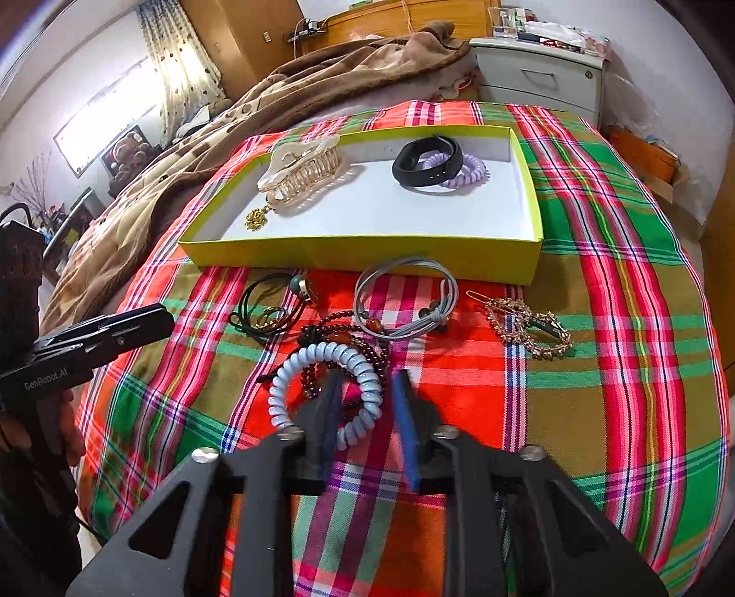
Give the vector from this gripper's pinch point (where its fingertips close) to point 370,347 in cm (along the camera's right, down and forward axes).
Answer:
(0.2, -1.7, 1.3)

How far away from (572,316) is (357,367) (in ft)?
0.384

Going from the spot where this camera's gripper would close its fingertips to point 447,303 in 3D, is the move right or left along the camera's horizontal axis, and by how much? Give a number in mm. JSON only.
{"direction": "right", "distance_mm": 37}

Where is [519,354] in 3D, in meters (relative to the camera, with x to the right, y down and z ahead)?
(0.075, 0.023, 0.123)

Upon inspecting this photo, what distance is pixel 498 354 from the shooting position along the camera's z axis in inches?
4.98

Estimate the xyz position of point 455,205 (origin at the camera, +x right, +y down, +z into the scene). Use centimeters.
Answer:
(6.4, -7.3, 18.5)

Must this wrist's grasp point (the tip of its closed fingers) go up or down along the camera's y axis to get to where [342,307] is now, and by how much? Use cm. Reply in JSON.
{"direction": "up", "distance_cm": 3.7}

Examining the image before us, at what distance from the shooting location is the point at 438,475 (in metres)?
0.064

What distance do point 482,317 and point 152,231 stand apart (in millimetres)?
584

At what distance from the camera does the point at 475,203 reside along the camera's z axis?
18.2cm

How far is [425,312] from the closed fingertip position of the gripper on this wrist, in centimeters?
4.6

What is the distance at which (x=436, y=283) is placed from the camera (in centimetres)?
15.7

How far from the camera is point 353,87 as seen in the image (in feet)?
1.685

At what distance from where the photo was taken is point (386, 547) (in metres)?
0.088

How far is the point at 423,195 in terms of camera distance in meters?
0.200

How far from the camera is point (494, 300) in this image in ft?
0.455

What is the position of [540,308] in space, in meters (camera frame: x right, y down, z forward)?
(0.094, 0.000, 0.131)

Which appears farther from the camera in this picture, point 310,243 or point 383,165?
point 383,165

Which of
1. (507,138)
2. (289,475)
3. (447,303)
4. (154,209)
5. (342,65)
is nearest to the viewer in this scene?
(289,475)

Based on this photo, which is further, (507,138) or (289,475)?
(507,138)

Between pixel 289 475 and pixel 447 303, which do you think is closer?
pixel 289 475

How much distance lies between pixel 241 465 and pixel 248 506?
0.019 meters

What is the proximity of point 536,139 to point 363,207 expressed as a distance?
211 mm

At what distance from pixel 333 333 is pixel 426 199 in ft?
0.399

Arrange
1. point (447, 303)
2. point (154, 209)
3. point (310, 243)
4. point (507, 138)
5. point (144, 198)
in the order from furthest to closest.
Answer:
point (144, 198) > point (154, 209) > point (507, 138) > point (310, 243) > point (447, 303)

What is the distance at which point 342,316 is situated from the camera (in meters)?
0.153

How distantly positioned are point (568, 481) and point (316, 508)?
0.103 m
